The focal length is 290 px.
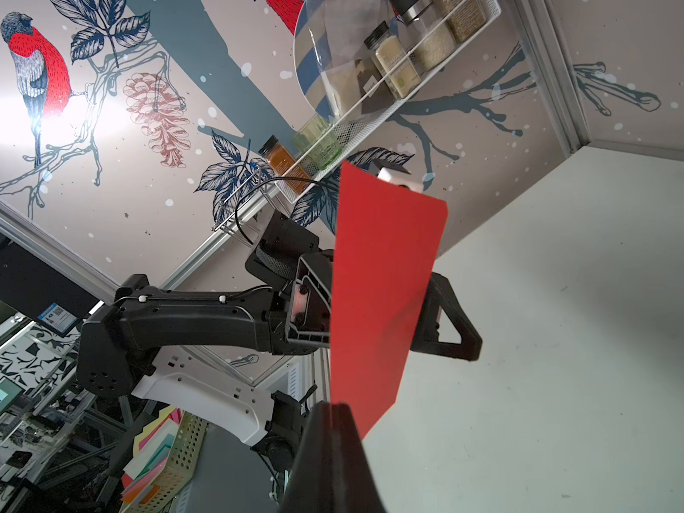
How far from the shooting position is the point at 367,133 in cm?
51.2

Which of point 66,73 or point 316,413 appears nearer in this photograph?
point 316,413

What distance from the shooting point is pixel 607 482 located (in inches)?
11.93

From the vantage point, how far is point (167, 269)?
68.6 centimetres

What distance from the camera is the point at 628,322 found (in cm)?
37.7

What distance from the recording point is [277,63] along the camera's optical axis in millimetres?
549

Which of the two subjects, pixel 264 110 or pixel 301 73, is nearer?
pixel 301 73

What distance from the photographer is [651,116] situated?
51.1cm

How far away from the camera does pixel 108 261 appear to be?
2.157 ft

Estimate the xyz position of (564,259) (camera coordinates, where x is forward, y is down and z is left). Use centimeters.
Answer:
(48.5, 0.4, -35.9)

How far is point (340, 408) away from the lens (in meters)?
0.09

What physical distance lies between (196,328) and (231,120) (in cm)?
42.3

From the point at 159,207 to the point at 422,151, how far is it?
1.970 ft

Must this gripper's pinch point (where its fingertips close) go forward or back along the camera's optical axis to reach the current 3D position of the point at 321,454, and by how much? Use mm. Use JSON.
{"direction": "back", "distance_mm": 23}

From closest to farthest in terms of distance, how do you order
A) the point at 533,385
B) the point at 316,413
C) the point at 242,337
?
the point at 316,413 → the point at 242,337 → the point at 533,385

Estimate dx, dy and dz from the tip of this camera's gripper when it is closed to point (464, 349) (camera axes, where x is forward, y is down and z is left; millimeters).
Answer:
(113, 12, -90)

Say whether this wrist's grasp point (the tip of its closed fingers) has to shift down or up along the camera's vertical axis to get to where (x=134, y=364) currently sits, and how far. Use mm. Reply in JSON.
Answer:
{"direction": "down", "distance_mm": 77}

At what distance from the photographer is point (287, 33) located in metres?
0.53

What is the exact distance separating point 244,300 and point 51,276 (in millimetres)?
718

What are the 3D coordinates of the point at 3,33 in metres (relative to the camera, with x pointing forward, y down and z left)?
(0.469, -0.360, 0.590)

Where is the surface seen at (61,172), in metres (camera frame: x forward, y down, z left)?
(0.569, -0.164, 0.584)

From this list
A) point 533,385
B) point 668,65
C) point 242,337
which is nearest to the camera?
point 242,337

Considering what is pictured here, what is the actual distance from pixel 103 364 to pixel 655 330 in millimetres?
655

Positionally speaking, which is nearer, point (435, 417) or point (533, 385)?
point (533, 385)

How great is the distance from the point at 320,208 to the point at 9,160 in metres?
0.64

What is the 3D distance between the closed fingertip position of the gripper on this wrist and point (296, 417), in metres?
0.45

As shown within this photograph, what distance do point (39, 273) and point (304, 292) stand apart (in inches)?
33.93
